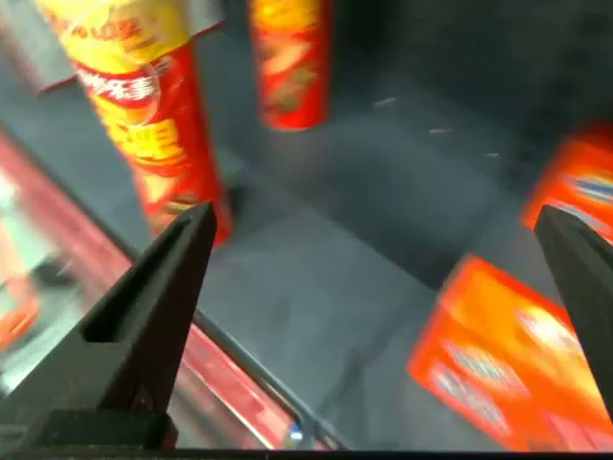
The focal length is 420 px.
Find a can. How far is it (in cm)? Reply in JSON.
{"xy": [290, 21], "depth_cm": 34.3}
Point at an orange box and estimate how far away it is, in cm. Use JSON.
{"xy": [485, 377], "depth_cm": 23.3}
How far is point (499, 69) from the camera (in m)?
0.360
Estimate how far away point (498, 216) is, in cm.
35.9
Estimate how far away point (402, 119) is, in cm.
42.5
